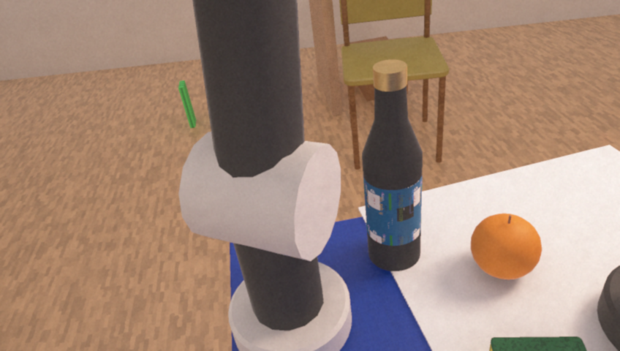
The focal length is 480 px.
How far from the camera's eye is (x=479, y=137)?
7.740 feet

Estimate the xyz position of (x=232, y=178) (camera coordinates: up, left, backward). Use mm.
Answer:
(-2, 58, -358)

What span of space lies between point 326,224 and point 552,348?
8.38 inches

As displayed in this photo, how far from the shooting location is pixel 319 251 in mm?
394

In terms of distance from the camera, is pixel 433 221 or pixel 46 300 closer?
pixel 433 221

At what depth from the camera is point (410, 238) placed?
1.675 ft

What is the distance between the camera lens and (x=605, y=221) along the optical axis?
0.559 m

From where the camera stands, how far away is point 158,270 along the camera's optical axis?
73.80 inches

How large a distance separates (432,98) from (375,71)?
2434 millimetres

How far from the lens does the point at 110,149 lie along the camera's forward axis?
8.877ft

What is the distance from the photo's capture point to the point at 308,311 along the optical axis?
0.447 meters

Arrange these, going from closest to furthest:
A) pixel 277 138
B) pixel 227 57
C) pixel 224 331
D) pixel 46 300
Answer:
1. pixel 227 57
2. pixel 277 138
3. pixel 224 331
4. pixel 46 300

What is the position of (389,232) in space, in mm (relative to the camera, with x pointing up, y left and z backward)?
(-60, -83, -502)

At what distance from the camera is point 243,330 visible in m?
0.456

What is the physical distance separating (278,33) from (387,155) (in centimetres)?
18.1

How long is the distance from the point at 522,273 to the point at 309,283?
218 millimetres

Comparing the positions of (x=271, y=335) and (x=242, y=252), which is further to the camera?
(x=271, y=335)
